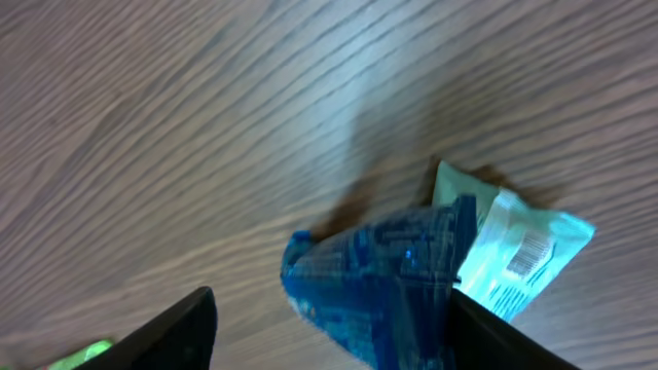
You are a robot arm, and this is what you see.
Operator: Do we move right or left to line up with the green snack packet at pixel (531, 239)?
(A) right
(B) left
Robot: A
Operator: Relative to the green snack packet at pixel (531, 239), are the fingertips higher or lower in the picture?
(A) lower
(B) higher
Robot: A
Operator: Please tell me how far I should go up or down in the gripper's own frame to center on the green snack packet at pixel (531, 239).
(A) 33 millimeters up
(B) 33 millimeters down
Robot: B
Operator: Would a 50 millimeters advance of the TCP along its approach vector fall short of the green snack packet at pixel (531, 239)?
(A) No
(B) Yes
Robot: B
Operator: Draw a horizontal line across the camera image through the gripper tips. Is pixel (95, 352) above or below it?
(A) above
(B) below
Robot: B
